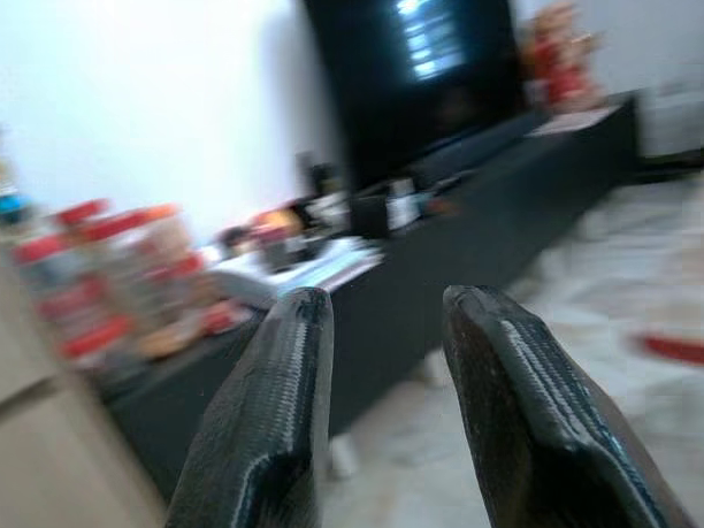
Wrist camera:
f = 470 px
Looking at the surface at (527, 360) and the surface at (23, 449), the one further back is the surface at (23, 449).
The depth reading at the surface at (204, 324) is 87.0 centimeters.
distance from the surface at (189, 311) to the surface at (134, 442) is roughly 23.6 centimeters
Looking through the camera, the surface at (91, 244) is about 78.7 centimeters away.
